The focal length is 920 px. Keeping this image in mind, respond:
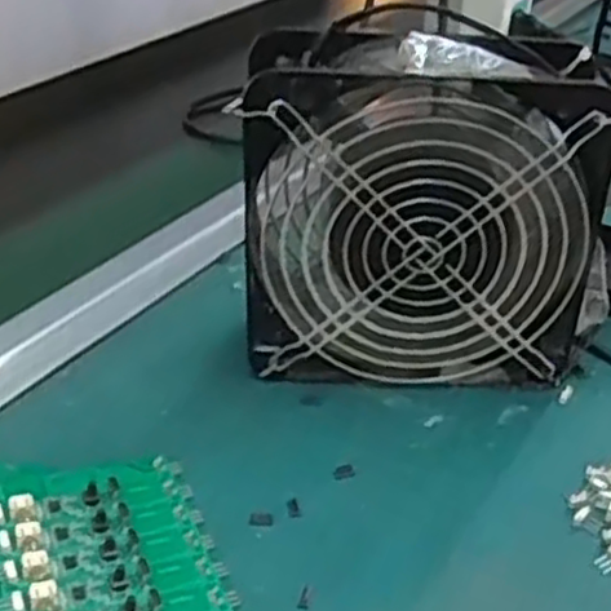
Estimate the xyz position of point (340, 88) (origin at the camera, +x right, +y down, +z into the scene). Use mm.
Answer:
(14, -83, 351)

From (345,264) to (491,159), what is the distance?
76 mm

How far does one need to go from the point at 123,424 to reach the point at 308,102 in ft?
0.537

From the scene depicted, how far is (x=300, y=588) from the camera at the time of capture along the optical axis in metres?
0.332

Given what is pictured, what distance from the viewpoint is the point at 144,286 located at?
1.585 feet

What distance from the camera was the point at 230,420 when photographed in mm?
407

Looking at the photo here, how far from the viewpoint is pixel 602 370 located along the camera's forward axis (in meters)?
0.437

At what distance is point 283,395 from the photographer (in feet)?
1.390

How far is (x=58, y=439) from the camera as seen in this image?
1.330 ft

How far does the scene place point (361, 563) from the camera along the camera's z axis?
13.43 inches

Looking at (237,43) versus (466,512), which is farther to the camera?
(237,43)

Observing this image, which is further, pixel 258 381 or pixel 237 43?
pixel 237 43

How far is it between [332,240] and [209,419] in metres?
0.097

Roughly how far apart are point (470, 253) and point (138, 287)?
0.601 ft

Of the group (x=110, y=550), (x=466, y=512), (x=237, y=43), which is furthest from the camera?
(x=237, y=43)

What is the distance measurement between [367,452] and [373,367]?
0.044 meters

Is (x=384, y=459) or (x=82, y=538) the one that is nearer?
(x=82, y=538)

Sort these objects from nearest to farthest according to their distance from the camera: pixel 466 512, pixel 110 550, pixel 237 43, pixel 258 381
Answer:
pixel 110 550, pixel 466 512, pixel 258 381, pixel 237 43

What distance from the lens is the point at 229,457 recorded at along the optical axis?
38.6cm

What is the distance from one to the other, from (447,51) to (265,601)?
215 mm

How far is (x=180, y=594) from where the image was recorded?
32.0 cm

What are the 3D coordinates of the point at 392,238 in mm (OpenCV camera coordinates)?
(37, -28, 382)

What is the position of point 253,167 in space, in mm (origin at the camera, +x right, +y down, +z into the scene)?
(-20, -55, 372)
